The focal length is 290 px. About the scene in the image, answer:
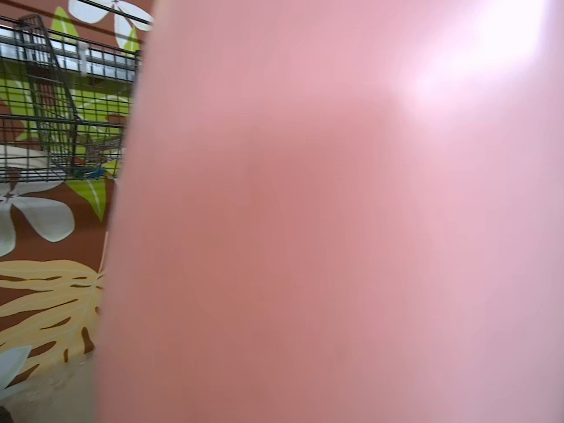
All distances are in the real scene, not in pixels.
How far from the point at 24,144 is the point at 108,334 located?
0.42 m

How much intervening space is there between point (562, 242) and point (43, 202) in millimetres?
499

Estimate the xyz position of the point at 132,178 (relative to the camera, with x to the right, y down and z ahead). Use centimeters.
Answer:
(-3.2, -0.7, 6.6)

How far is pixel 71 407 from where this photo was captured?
14.51 inches

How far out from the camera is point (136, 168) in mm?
66

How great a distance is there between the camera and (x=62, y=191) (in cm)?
41.0

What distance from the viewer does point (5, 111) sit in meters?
0.35

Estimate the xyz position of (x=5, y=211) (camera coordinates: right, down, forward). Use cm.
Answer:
(-32.9, 0.1, 37.3)

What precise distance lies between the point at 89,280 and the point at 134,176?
48.2 centimetres

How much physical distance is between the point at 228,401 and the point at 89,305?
507 millimetres

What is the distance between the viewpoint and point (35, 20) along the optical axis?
1.101 ft

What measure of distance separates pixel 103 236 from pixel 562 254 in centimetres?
52.0

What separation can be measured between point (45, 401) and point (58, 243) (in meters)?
0.19

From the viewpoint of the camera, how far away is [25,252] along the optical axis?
39.7 cm

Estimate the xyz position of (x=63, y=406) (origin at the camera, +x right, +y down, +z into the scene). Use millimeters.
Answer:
(-268, 227, 368)

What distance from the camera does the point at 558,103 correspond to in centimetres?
6.3

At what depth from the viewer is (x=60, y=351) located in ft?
1.48

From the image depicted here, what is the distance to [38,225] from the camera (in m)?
0.40

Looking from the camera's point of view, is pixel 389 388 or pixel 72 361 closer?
pixel 389 388

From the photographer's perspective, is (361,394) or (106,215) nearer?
(361,394)

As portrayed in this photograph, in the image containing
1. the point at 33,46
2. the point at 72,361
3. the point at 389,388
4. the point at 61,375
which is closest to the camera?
the point at 389,388

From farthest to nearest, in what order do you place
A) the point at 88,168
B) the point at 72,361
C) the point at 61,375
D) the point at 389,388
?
the point at 72,361, the point at 61,375, the point at 88,168, the point at 389,388

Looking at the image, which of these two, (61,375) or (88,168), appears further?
(61,375)
